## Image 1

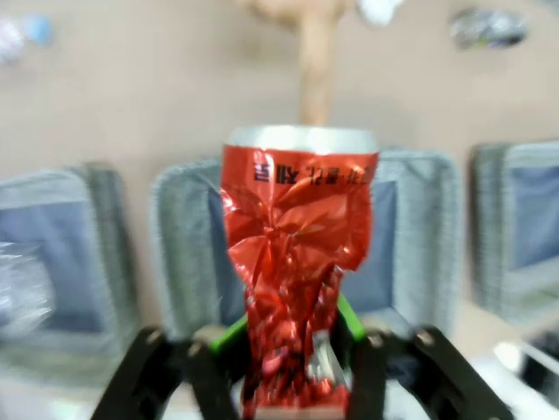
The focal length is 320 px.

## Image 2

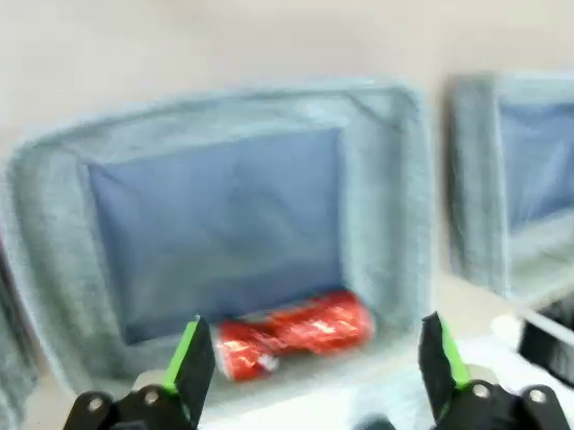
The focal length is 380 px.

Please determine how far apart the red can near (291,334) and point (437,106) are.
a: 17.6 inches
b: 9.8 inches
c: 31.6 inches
b

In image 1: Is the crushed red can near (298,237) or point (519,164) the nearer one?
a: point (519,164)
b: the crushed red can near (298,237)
b

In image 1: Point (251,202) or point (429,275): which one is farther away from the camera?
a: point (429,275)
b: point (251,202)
a

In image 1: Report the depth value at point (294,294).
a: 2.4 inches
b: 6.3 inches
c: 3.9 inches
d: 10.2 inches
c

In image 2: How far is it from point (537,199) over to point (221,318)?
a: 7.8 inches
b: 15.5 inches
b

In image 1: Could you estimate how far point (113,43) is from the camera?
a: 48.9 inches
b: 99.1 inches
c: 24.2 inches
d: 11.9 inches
d

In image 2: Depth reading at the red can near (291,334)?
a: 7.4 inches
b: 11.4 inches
b

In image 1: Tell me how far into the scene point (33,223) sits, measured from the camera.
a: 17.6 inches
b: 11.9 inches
b

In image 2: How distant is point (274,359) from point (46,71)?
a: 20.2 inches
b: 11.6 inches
b

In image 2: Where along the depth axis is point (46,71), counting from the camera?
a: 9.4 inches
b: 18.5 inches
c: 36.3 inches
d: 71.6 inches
a

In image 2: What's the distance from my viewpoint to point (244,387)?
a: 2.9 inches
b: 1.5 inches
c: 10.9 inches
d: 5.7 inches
c

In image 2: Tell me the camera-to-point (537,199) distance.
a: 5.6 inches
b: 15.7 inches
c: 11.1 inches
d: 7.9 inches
b

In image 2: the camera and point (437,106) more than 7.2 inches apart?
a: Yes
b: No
a

